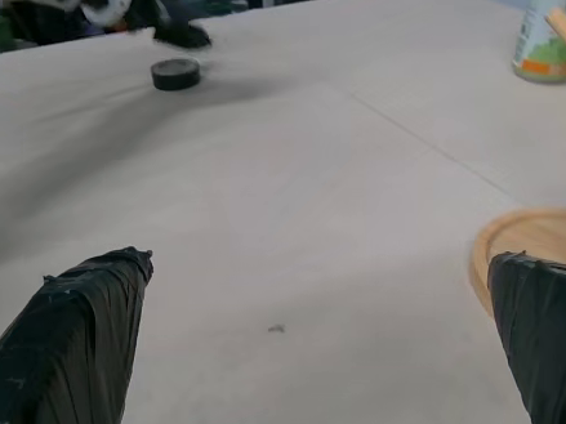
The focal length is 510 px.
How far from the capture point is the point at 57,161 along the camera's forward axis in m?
0.41

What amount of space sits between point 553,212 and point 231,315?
22.0cm

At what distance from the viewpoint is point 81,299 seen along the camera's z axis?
71 millimetres

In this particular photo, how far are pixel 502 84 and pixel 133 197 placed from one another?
39.3 cm

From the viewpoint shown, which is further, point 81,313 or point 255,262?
point 255,262

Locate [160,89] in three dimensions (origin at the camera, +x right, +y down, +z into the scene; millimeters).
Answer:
(-126, -126, 520)

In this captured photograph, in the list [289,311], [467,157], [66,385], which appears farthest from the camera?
[467,157]

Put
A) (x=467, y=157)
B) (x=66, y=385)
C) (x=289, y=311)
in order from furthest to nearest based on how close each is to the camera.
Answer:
(x=467, y=157), (x=289, y=311), (x=66, y=385)

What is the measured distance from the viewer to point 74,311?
0.07 meters

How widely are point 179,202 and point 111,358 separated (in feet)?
0.93

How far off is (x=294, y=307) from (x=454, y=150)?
0.22 m

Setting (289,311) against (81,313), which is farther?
(289,311)

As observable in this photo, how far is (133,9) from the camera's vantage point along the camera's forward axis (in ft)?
1.45

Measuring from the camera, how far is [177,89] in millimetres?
519

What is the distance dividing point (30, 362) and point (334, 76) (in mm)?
520

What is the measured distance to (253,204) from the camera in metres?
0.36

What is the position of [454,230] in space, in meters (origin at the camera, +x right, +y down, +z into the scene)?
(0.112, 0.012, 0.338)

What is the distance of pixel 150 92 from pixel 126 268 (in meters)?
0.46

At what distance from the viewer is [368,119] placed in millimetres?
467

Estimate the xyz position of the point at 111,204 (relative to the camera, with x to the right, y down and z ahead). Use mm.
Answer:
(-122, -5, 358)

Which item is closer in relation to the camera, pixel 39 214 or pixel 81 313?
pixel 81 313

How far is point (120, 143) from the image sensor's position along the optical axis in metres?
0.43

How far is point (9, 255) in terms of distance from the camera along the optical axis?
0.32m
